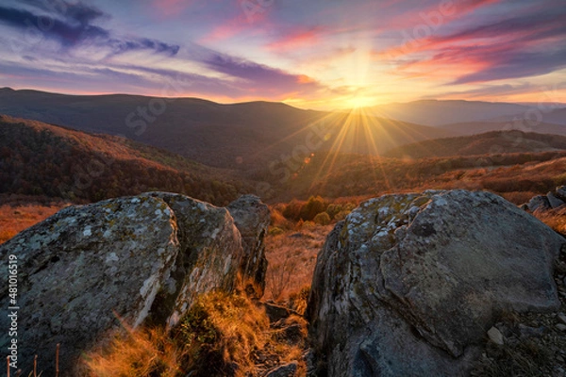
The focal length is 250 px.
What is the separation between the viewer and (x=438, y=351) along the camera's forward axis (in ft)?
11.2

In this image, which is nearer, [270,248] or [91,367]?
[91,367]

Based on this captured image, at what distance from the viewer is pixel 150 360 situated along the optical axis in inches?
142

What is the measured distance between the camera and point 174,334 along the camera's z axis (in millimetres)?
4312

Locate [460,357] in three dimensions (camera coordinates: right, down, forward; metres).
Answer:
(2.29, 2.18, 3.27)

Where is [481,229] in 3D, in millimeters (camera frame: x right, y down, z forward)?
(3345, 691, 4285)

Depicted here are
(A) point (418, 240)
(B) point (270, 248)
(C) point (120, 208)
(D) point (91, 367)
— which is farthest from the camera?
(B) point (270, 248)

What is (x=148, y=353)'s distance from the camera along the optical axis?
3.70 meters

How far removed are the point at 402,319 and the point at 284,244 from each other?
554 inches

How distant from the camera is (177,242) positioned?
16.5 feet

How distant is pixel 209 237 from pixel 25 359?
10.4 feet

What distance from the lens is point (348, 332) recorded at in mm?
4227

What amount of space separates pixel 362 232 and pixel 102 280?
15.8ft

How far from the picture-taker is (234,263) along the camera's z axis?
6535mm

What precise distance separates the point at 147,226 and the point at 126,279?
41.7 inches

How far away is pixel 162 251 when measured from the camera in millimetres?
4656

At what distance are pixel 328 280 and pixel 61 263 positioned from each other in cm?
486

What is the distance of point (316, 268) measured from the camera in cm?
663

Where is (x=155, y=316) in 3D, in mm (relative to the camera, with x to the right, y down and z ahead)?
(-2136, 2136, 4250)

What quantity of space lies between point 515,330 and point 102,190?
117 feet

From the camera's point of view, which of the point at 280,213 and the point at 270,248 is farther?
the point at 280,213

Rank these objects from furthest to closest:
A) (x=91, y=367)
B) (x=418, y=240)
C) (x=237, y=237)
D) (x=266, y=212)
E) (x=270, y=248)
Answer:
(x=270, y=248) > (x=266, y=212) > (x=237, y=237) > (x=418, y=240) > (x=91, y=367)

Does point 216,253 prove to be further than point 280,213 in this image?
No
